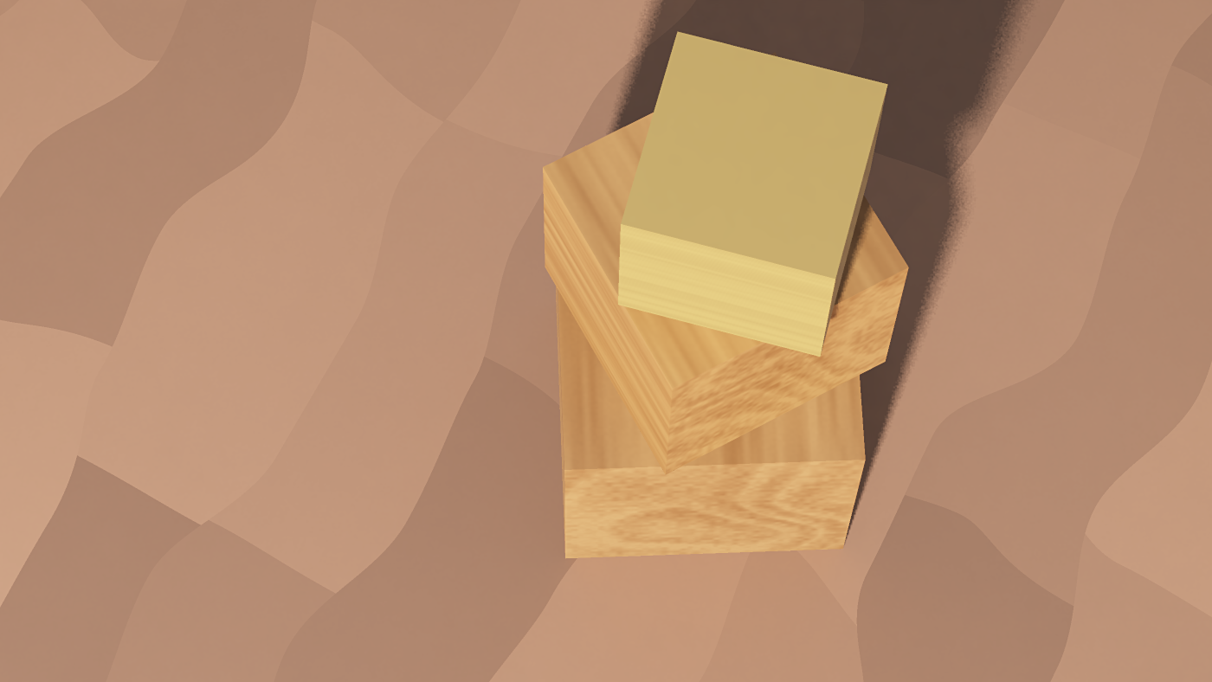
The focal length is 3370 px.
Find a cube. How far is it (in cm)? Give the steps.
Pixel: (748, 193)
Edges: (711, 328), (781, 58)
Apparent size = √((781 − 711)² + (328 − 58)²) = 279 px
Actual size ≈ 4.0 cm
Depth = focal length × actual size ÷ apparent size = 3370 × 4.0 ÷ 279 = 48.3 cm
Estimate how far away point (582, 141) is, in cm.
56.4
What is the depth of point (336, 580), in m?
0.54
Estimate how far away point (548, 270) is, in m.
0.51
